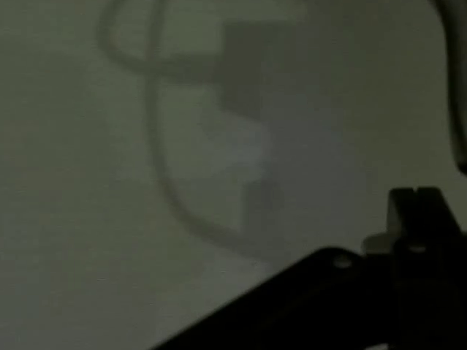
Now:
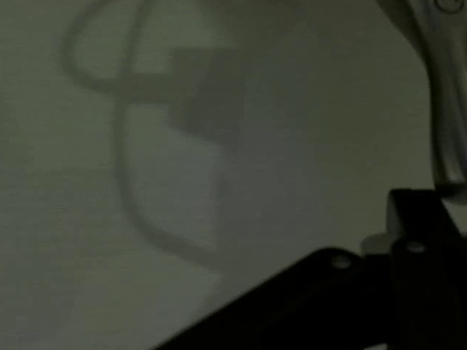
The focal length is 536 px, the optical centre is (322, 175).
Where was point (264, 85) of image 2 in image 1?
[281, 60]
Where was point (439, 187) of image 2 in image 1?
[462, 165]
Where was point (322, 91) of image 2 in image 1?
[345, 61]
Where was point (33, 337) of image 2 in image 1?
[69, 340]
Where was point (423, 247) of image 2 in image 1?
on the gripper
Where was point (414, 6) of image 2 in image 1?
out of view
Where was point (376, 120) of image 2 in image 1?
[407, 87]
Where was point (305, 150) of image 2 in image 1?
[330, 127]
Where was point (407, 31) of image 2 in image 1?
out of view
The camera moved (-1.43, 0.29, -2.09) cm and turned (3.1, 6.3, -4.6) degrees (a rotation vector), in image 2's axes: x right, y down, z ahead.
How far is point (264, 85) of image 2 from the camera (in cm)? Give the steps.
Same point in image 1: (281, 60)
Lens distortion: small
Corrected for the turn = (281, 60) rotated by (-3.1, -6.3, 4.6) degrees = (230, 83)
Parallax in x = 230 - 264 = -34 px
Pixels from centre = 230 - 322 = -92 px
Depth = (focal length × move right - pixels from centre × move ahead) / parallax = (536 × (-1.43) - (-92) × (-2.09)) / (-34) = (-766.48 - 192.28) / (-34) = -958.76 / (-34) = 28.2 cm
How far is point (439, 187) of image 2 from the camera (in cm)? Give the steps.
Same point in image 1: (462, 165)
Lens distortion: small
Corrected for the turn = (462, 165) rotated by (-3.1, -6.3, 4.6) degrees = (400, 203)
Parallax in x = 400 - 439 = -39 px
Pixels from centre = 400 - 322 = 78 px
Depth = (focal length × move right - pixels from centre × move ahead) / parallax = (536 × (-1.43) - 78 × (-2.09)) / (-39) = (-766.48 - (-163.02)) / (-39) = -603.46 / (-39) = 15.5 cm
